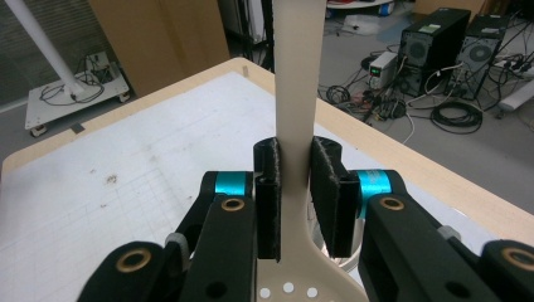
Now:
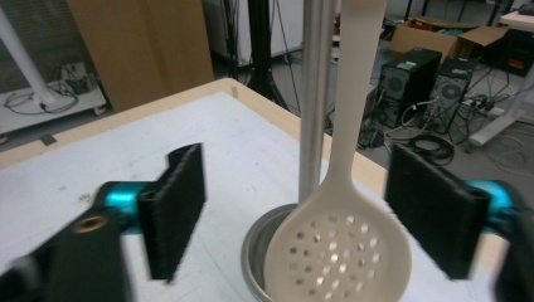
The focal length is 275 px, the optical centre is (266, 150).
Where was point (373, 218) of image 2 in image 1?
hidden
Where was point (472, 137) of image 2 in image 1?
[504, 102]
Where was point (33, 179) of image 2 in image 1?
[67, 164]
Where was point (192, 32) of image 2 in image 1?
[204, 11]
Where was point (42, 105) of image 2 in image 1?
[72, 95]
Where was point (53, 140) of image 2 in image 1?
[82, 128]
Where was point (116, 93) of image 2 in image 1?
[138, 80]
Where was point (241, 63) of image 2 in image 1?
[256, 40]
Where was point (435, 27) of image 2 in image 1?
out of view
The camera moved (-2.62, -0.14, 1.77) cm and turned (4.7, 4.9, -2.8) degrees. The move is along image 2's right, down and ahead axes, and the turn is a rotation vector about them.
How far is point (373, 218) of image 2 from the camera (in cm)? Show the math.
In image 1: hidden, so can't triangulate
Depth by eye ≈ 16.2 cm
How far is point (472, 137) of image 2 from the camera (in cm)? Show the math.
In image 1: (504, 102)
Lens distortion: small
Without the rotation = (504, 102) rotated by (-4.7, -4.9, 2.8) degrees = (465, 138)
Shift in x = 465 − 472 = -7 px, too small to triangulate
Depth by eye ≈ 142.5 cm
